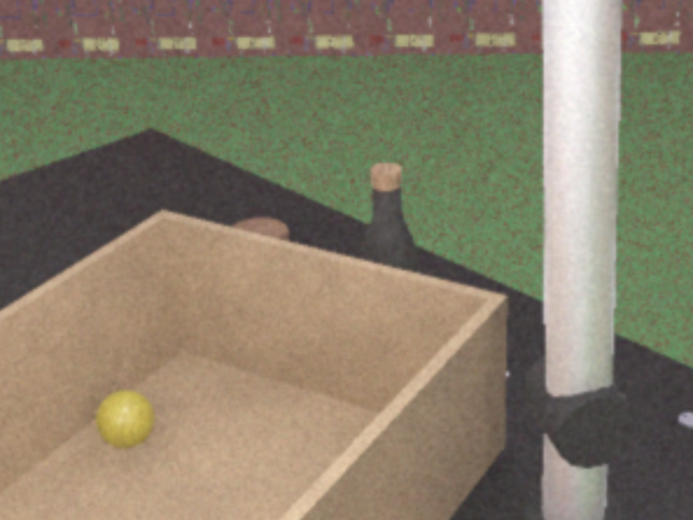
closest between the ball located at (124, 418) and pixel (313, 229) = The ball located at (124, 418)
pixel (236, 411) depth estimate = 1.203 m
pixel (360, 315) camera distance = 1.142 m
pixel (61, 376) z-depth = 1.147 m
